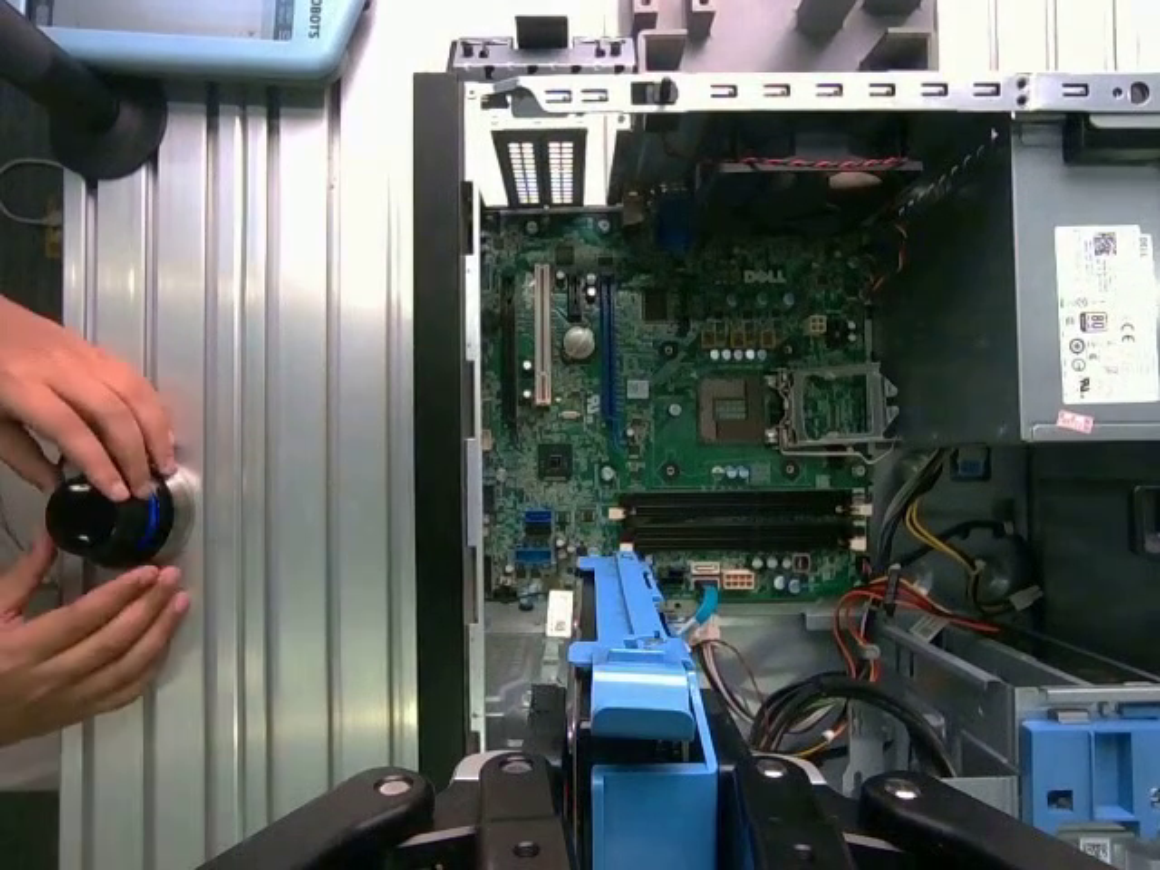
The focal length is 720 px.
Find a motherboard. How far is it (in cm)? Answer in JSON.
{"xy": [686, 397], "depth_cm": 44.6}
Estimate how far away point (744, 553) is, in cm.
44.3
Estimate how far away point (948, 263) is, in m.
0.36
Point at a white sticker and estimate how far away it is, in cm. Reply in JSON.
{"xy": [1110, 307], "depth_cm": 30.8}
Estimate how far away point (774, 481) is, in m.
0.45
